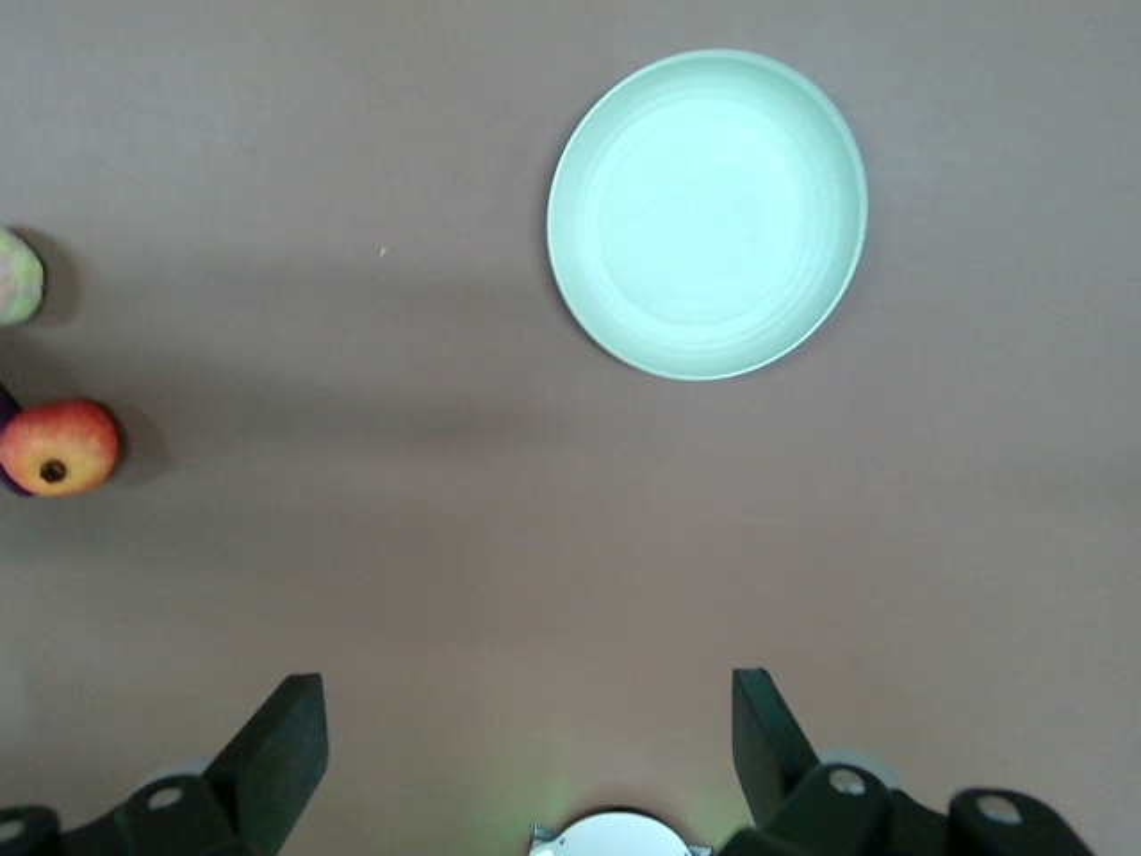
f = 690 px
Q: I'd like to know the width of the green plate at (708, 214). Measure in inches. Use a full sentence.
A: To fit around the green plate at (708, 214), the fingers should spread 9.0 in.
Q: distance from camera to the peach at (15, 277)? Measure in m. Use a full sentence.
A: The estimated depth of the peach at (15, 277) from the camera is 0.512 m.
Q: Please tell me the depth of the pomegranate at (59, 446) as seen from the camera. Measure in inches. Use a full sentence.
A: The camera sees the pomegranate at (59, 446) at a depth of 20.6 in.
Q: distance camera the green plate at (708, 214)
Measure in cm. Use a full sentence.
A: The green plate at (708, 214) has a depth from the camera of 50.5 cm.
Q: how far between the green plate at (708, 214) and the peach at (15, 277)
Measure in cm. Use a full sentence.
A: The green plate at (708, 214) and the peach at (15, 277) sit about 51.9 cm from each other.
